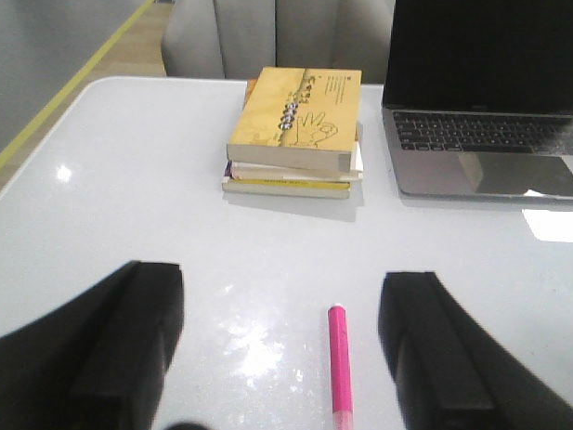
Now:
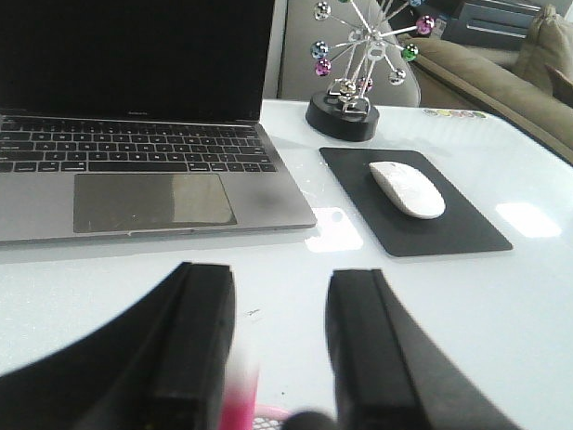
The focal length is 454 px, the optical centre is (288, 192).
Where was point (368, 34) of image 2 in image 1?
out of view
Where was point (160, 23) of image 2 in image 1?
[514, 36]
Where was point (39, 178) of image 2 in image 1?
[434, 155]
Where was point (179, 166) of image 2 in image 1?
[526, 149]
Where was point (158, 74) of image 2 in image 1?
[503, 76]
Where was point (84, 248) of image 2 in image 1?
[478, 204]
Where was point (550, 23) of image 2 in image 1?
out of view
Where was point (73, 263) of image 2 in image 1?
[476, 213]
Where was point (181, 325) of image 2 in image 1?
on the gripper
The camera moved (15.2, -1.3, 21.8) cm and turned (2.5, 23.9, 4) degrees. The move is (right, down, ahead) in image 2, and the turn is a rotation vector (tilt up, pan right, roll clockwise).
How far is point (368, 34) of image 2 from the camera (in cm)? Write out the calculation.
Match in image 1: out of view, so can't triangulate
Depth by eye ≈ 60.4 cm
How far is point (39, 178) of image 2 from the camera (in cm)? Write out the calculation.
Match in image 1: (434, 155)
Lens distortion: small
Corrected for the turn = (434, 155) rotated by (-2.5, -23.9, -4) degrees = (238, 173)
Parallax in x = 238 − 39 = 199 px
Pixels from centre = 238 − 288 = -50 px
Depth = (focal length × move right − pixels from centre × move ahead) ÷ parallax = (454 × 15.2 − (-50) × 21.8) ÷ 199 = (6900.8 − (-1090)) ÷ 199 = 7990.8 ÷ 199 = 40.2 cm
